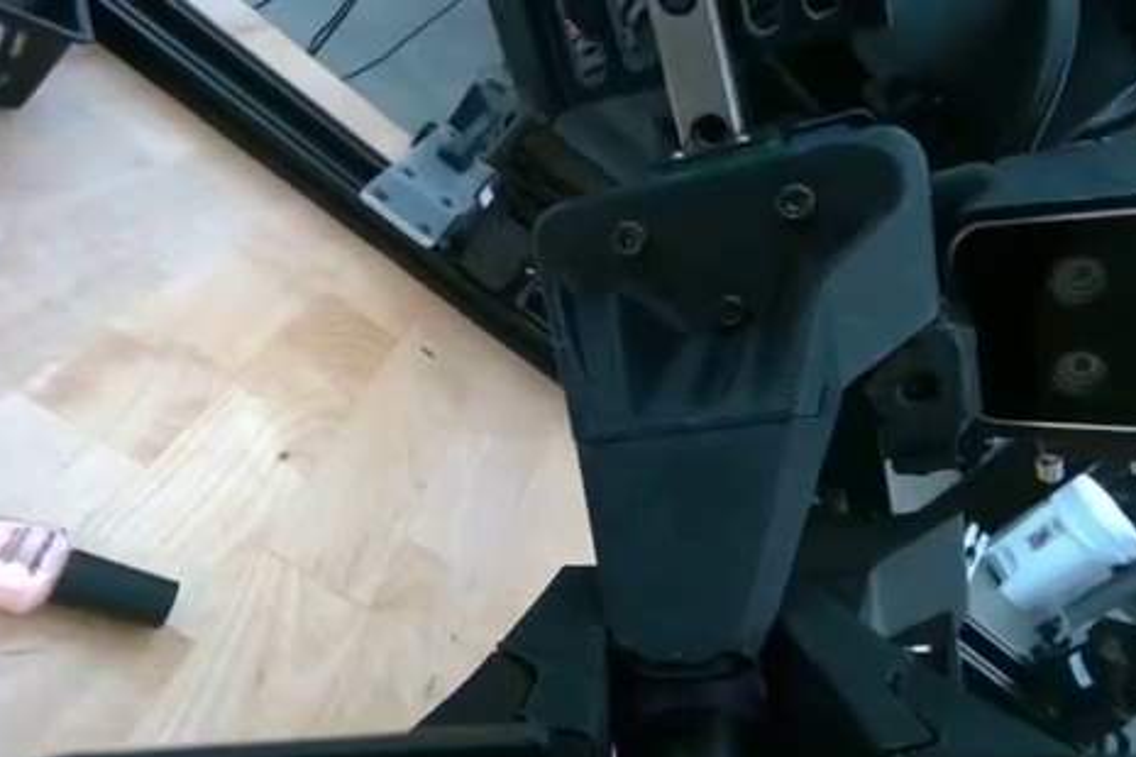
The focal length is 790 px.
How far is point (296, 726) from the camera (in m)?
0.253
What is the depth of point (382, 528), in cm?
33.2
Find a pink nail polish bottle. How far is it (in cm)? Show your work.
Pixel: (6, 565)
Edges: (40, 606), (56, 527)
Apparent size = √((56 − 40)² + (606 − 527)²) = 81 px
True size ≈ 2.2 cm
Depth = focal length × true size ÷ apparent size = 790 × 2.2 ÷ 81 = 21.5 cm
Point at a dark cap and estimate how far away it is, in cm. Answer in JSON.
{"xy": [675, 746], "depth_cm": 7.7}
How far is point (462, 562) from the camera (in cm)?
35.1
